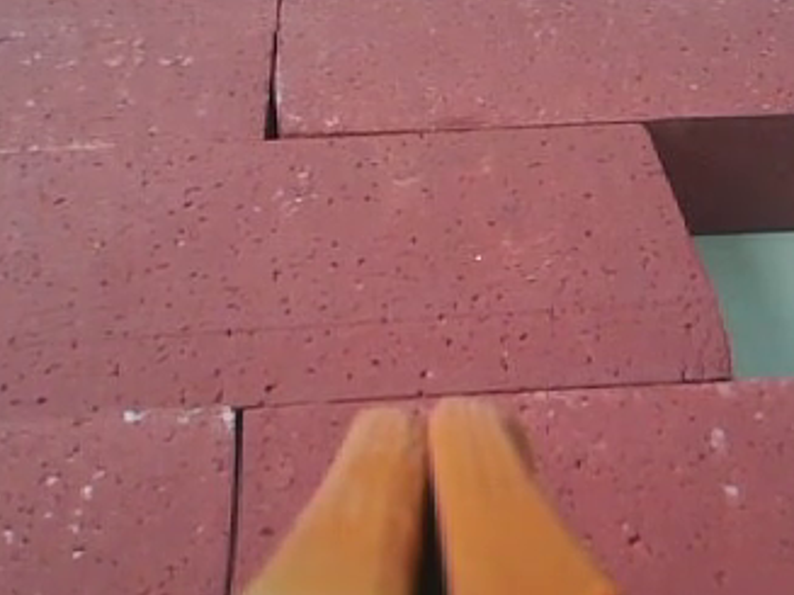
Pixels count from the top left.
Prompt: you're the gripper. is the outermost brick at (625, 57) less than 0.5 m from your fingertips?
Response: yes

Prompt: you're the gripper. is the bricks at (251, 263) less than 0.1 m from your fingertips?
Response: no

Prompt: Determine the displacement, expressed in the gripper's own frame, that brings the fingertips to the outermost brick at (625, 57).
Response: right: 0.071 m, down: 0.038 m and forward: 0.313 m

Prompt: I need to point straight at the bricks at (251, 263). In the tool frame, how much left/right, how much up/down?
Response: left: 0.050 m and down: 0.069 m

